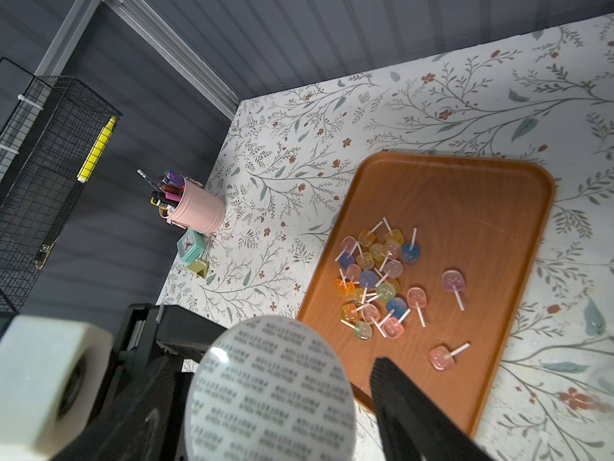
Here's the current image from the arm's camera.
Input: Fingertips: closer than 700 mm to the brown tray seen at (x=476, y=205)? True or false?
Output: true
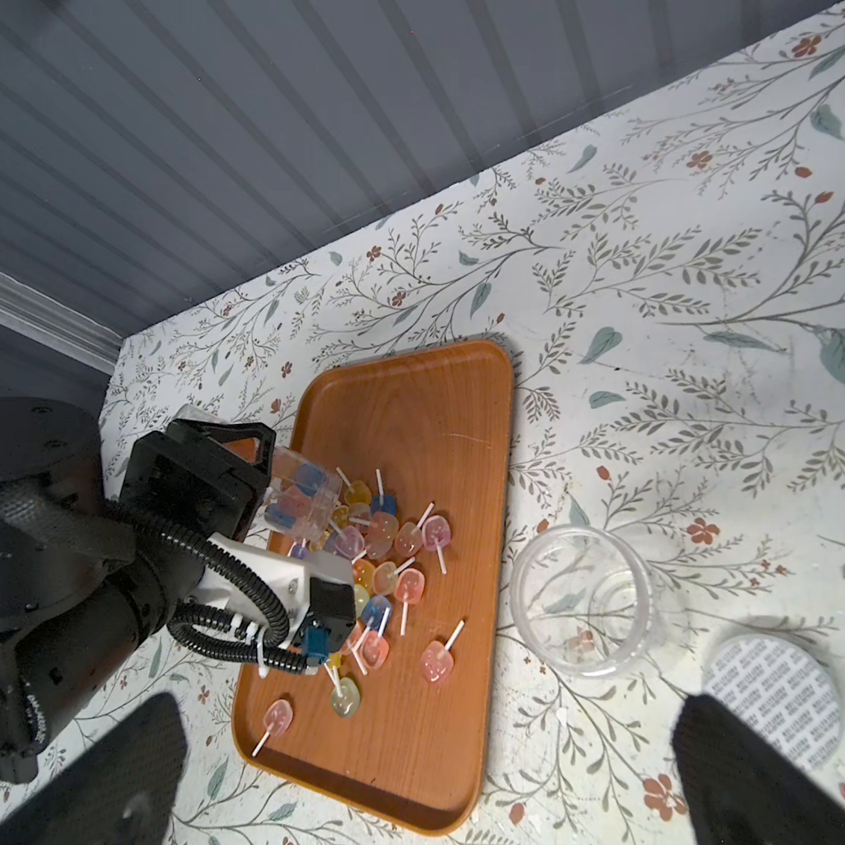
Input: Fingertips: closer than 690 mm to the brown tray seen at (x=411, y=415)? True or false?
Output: true
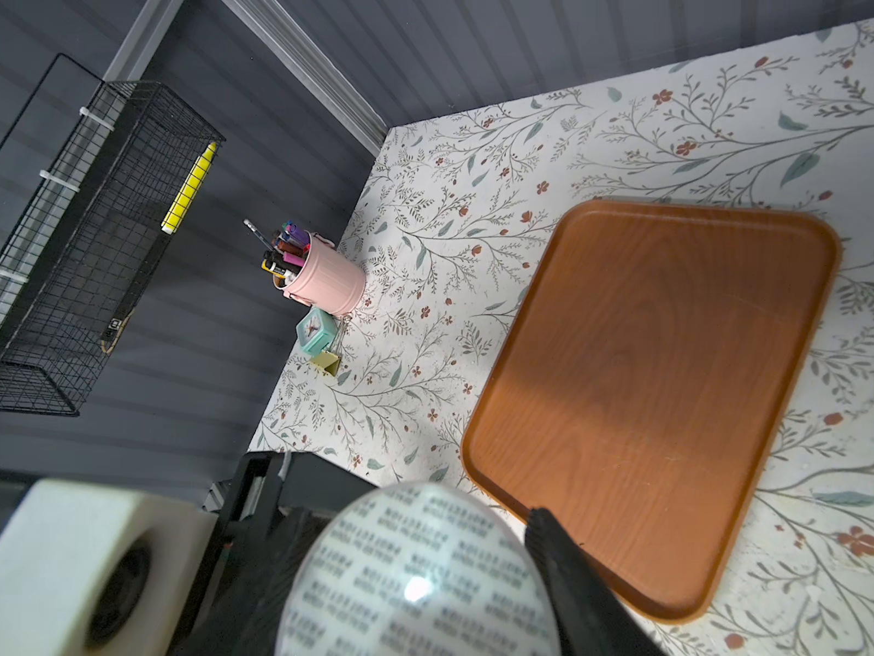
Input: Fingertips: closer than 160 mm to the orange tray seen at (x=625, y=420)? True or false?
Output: false
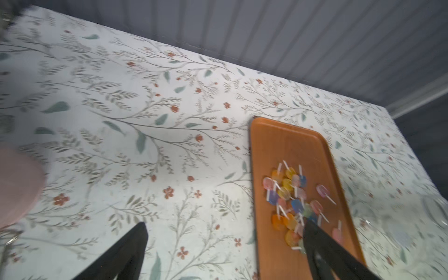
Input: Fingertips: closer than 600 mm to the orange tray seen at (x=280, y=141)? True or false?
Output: true
